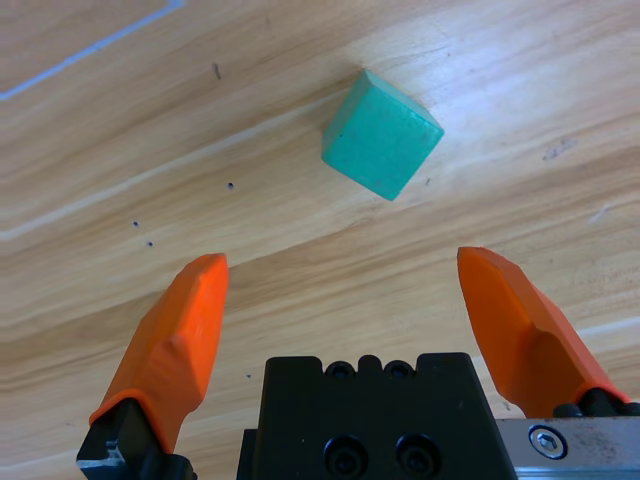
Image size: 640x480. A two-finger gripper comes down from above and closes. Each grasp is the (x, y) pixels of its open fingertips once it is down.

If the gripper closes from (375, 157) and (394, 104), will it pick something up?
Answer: No

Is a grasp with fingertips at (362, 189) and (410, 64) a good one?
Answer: Yes

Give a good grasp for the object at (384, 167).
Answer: [[297, 85], [436, 182]]

